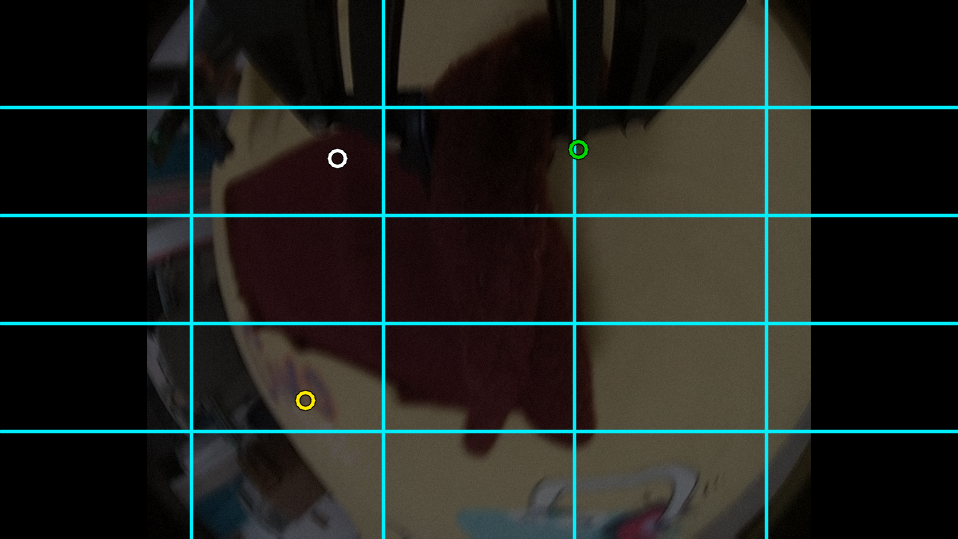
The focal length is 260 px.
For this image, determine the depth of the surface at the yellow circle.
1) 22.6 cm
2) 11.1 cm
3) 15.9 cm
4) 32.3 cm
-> 4
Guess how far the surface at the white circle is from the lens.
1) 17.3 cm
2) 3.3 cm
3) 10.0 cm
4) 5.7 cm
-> 1
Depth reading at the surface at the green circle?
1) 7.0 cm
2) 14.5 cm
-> 2
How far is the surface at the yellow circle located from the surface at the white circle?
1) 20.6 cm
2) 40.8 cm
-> 2
